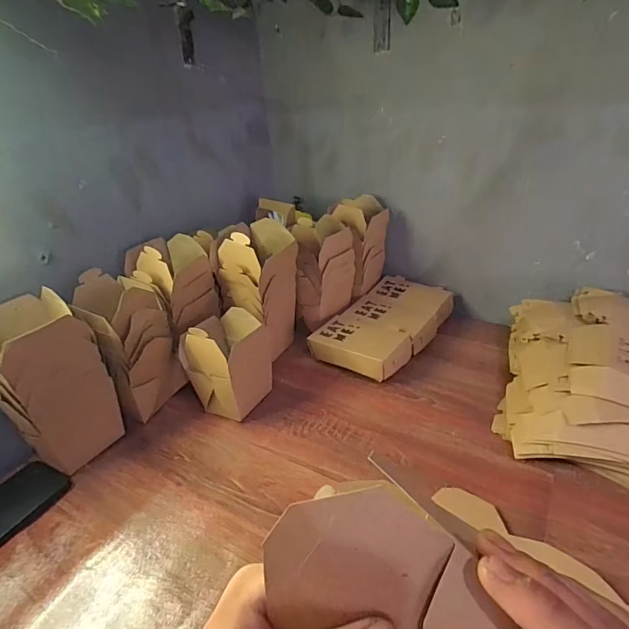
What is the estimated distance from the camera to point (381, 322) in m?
0.73

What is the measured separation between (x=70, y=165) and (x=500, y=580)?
25.18 inches

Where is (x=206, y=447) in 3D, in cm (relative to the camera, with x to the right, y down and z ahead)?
(-14.5, 17.9, 56.1)

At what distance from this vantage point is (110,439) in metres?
0.57

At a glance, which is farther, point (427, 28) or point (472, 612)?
point (427, 28)

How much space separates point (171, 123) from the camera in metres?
0.69

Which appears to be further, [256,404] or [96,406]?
[256,404]

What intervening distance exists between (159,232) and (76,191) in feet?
0.55

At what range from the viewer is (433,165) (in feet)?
2.50

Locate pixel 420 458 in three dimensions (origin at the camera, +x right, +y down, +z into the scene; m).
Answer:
(0.134, 0.183, 0.529)

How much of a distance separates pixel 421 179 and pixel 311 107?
0.26m

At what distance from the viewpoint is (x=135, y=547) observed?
0.45m

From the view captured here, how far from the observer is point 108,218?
2.039ft

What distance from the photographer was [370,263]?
81.8cm

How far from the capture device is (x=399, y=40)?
698 millimetres

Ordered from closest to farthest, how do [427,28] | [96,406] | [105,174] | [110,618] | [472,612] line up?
[472,612]
[110,618]
[96,406]
[105,174]
[427,28]

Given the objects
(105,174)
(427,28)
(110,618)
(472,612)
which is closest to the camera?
(472,612)

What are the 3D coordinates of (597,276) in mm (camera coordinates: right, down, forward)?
(470, -64, 694)

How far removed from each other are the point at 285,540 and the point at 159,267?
483 mm

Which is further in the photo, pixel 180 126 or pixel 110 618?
pixel 180 126

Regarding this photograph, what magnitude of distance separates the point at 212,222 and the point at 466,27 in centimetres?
54.5

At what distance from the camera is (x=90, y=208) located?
0.59m

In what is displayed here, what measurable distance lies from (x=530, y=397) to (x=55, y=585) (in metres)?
0.57
